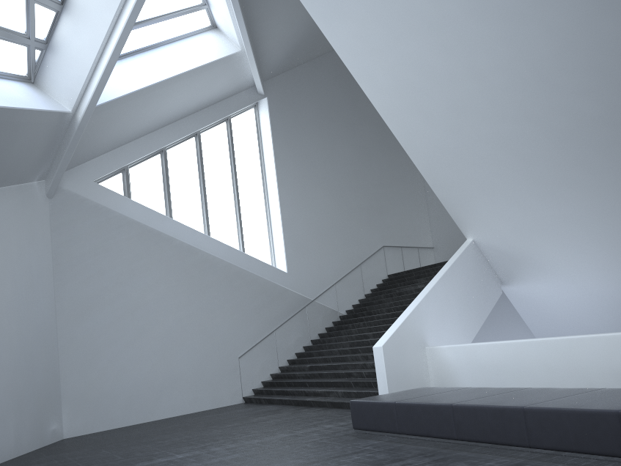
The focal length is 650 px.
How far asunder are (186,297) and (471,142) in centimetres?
862

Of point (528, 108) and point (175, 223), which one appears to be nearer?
point (528, 108)

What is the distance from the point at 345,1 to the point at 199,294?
9.13 metres

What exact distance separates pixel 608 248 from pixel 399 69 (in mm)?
5995

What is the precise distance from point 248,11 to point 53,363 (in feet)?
32.6

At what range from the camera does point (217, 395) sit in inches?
699

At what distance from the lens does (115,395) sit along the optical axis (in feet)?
51.3

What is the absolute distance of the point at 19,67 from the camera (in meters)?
13.2

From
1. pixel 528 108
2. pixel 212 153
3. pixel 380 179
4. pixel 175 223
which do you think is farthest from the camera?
pixel 380 179

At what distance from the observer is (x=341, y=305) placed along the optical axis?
2212 cm

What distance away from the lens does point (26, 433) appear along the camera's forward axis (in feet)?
42.3

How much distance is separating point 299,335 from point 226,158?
602 cm

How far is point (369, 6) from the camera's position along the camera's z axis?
39.3 ft

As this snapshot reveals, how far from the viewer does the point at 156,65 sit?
54.1 ft

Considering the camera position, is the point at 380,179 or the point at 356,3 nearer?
the point at 356,3

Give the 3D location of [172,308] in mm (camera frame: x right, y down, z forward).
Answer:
(-3671, 2022, 17280)

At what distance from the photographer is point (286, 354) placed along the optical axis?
19.9 metres

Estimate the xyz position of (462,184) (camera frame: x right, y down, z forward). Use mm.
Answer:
(3614, -1160, 15511)

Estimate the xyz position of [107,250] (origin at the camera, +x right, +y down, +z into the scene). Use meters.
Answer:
(-5.08, 0.45, 16.25)

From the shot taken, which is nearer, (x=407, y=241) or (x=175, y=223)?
(x=175, y=223)

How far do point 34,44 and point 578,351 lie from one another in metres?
11.6

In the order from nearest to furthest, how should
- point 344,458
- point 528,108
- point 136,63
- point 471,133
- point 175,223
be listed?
point 344,458, point 528,108, point 471,133, point 136,63, point 175,223

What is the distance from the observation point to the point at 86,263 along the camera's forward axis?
51.7ft
